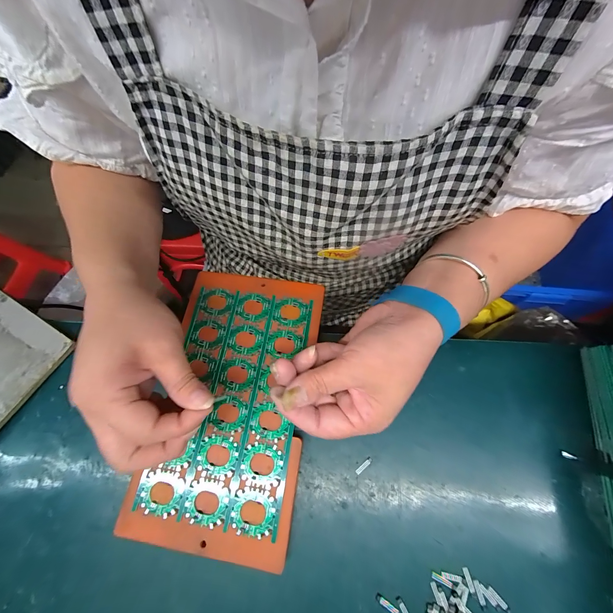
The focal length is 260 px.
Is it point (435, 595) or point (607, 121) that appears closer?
point (607, 121)

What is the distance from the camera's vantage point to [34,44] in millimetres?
162

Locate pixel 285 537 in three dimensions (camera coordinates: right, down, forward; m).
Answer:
(-0.016, 0.181, 0.207)

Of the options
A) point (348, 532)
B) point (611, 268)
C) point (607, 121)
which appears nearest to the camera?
point (607, 121)

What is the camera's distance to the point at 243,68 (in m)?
0.156

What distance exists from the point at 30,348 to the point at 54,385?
0.046 meters

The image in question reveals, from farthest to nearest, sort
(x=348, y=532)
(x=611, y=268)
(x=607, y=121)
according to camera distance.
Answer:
(x=611, y=268) > (x=348, y=532) > (x=607, y=121)

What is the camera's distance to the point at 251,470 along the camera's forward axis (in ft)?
0.727

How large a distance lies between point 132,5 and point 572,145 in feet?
0.903

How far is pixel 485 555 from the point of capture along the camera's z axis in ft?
0.682

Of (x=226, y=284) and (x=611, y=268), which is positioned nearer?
(x=226, y=284)

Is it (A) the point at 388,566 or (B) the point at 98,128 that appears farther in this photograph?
(B) the point at 98,128

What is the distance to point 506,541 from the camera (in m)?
0.210

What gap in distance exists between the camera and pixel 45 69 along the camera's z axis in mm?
171

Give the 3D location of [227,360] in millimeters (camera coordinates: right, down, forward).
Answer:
(-76, 52, 254)

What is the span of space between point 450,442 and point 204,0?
342 millimetres

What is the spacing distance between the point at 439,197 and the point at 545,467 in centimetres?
24.2

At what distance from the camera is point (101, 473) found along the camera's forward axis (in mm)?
242

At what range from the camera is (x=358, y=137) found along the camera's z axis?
168 millimetres

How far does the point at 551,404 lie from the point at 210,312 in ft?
1.091

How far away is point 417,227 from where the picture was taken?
0.674ft

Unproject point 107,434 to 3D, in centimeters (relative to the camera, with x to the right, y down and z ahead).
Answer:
(-12.6, 8.1, 16.6)

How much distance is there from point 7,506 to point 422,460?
373 mm
